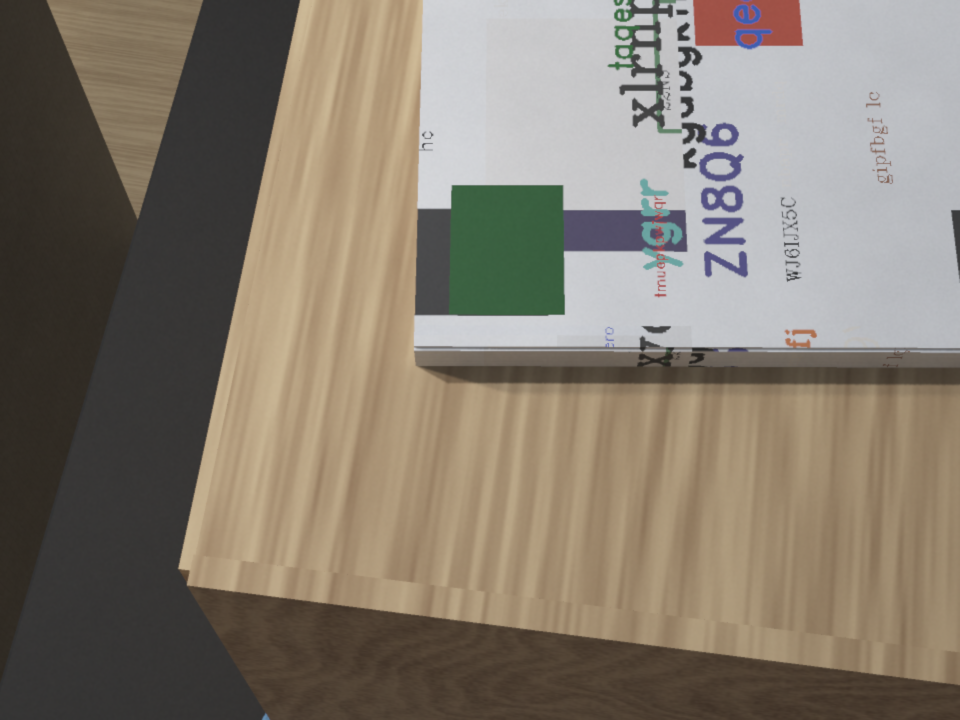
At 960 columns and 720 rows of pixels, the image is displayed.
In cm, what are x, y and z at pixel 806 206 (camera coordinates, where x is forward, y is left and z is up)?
(50.7, -10.0, 4.7)

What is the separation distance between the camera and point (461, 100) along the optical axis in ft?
1.719

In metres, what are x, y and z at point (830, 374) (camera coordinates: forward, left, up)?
(0.498, -0.105, -0.004)

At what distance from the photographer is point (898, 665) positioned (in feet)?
1.516

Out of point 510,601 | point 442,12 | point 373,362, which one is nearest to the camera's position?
point 510,601

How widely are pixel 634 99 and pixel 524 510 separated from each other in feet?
0.450

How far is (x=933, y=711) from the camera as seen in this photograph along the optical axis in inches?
19.33

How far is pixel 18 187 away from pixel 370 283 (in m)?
1.006

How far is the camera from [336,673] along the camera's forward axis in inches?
21.77

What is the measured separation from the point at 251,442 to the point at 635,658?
0.423 feet

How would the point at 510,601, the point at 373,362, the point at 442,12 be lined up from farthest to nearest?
1. the point at 442,12
2. the point at 373,362
3. the point at 510,601

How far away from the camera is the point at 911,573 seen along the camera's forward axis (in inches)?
18.62

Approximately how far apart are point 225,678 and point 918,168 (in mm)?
484

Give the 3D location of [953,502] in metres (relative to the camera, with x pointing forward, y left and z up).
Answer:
(0.481, -0.137, -0.041)

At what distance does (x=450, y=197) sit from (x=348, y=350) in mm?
57

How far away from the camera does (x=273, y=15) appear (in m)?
1.016

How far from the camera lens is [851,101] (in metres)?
0.522

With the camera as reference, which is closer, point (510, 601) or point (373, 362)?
point (510, 601)

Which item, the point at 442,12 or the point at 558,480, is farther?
the point at 442,12

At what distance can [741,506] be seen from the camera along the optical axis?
48.2 cm

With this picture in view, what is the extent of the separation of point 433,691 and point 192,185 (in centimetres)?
48.6

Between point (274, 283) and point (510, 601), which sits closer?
point (510, 601)

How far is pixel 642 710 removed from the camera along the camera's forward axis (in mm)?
542
